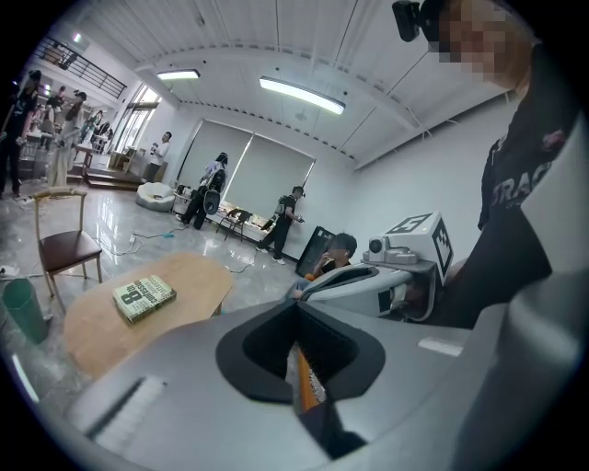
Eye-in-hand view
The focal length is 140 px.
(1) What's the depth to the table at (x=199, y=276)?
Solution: approximately 0.79 m
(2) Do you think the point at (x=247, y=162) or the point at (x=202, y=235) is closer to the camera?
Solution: the point at (x=202, y=235)
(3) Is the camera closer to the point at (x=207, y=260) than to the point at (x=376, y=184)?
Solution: yes
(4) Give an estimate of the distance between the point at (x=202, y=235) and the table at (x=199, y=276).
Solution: approximately 2.11 m
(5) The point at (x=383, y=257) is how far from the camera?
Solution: approximately 0.15 m
